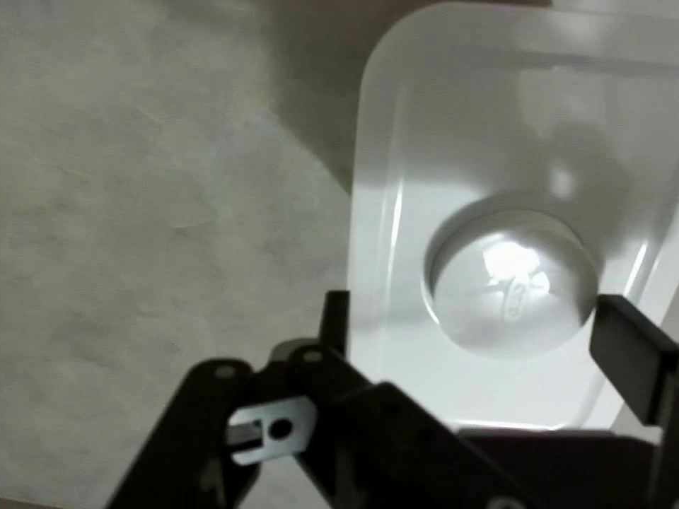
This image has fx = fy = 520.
Input: How much further from the lens than the spot at (x=358, y=379) is the spot at (x=380, y=345)? [centimeters] Digits only.
Output: 7.6
Input: As seen in the photo, which lies farther from the camera: the round knob seen at (x=513, y=290) or the spot at (x=431, y=401)?
Output: spot at (x=431, y=401)
Input: Measured from the camera, is the spot at (x=150, y=355) farther than the spot at (x=537, y=182)? (Y/N)
Output: Y.
Input: camera to the spot at (x=276, y=372) longer than camera to the spot at (x=54, y=232)? (Y/N)
Output: N.
